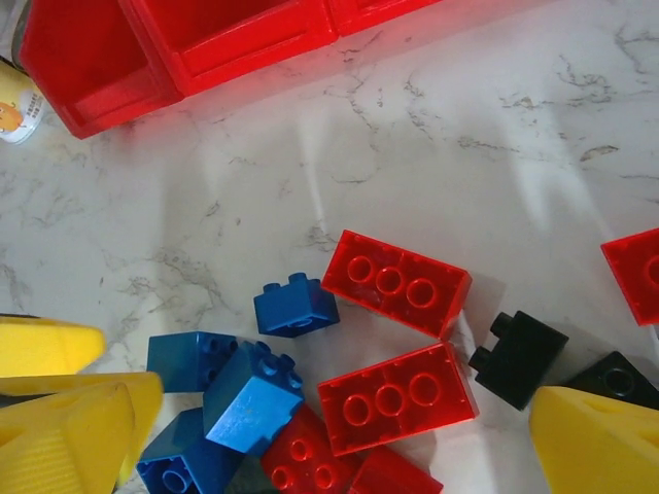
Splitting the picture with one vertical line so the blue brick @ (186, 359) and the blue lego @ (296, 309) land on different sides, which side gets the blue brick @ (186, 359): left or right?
left
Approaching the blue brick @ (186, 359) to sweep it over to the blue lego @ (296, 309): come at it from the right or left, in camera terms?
left
